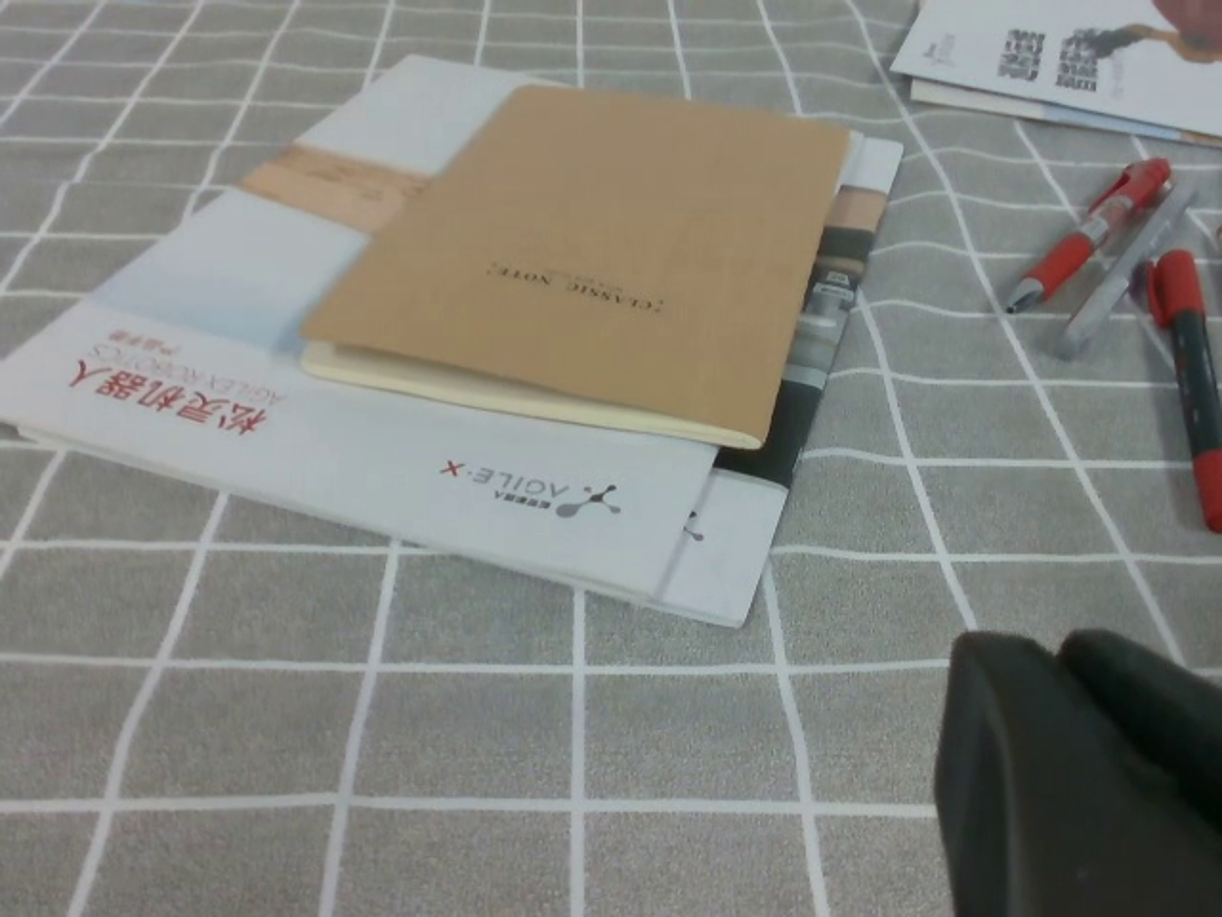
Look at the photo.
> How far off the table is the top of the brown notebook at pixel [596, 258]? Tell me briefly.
It reaches 18 millimeters.
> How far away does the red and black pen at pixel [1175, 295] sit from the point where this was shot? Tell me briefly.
I'd say 392 millimeters.
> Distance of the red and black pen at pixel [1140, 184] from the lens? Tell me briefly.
It's about 452 millimeters away.
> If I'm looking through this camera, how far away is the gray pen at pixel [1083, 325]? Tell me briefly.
That's 378 millimeters.
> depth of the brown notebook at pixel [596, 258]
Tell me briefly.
About 386 millimeters.
